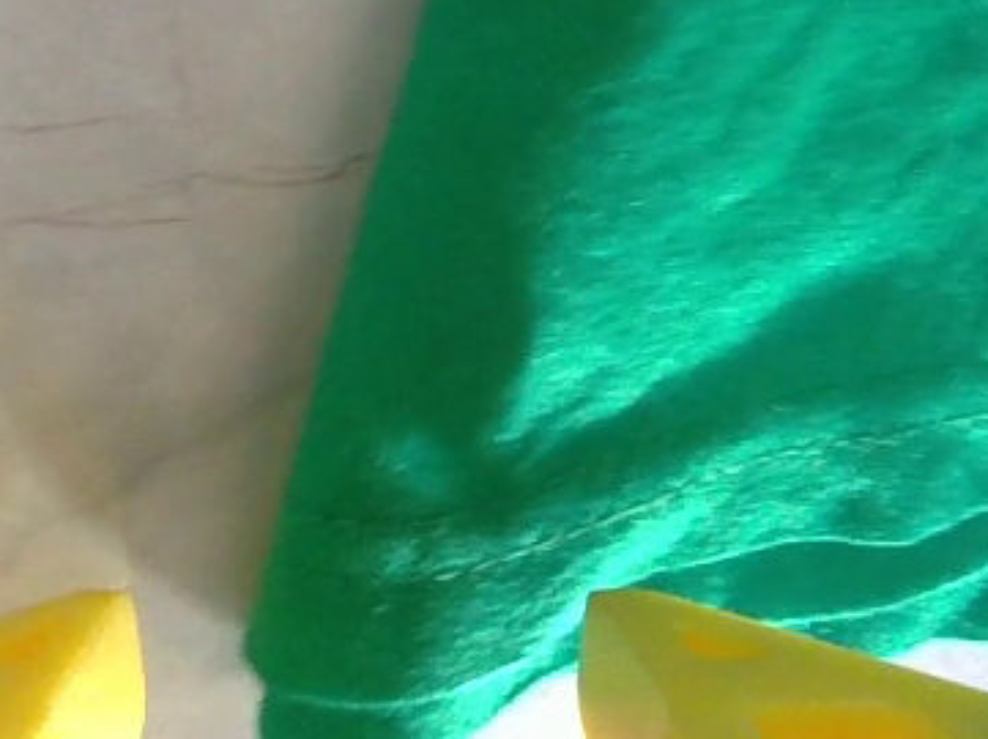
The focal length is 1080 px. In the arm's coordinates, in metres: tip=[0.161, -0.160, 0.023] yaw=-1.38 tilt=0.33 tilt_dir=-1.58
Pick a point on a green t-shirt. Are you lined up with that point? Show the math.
Green t-shirt: pixel (409, 674)
Where the gripper would land: (340, 599)
Gap right in the picture ≈ 0.006 m
Gap up in the picture ≈ -0.008 m
Picture right, in the arm's axes = (cos(yaw), sin(yaw)) = (cos(-1.38), sin(-1.38)) = (0.190, -0.982)
Picture up, in the arm's axes = (-sin(yaw), cos(yaw)) = (0.982, 0.190)
Move = gap right × picture right + gap up × picture up = 0.006 × (0.190, -0.982) + (-0.008) × (0.982, 0.190) = (-0.007, -0.007) m
Goal = tip + move = (0.161, -0.160) + (-0.007, -0.007) = (0.154, -0.167) m
Length of the move = √((-0.007)² + (-0.007)²) = 0.010 m
Lined up (within 0.02 m)? 0.010 < 0.02, so yes
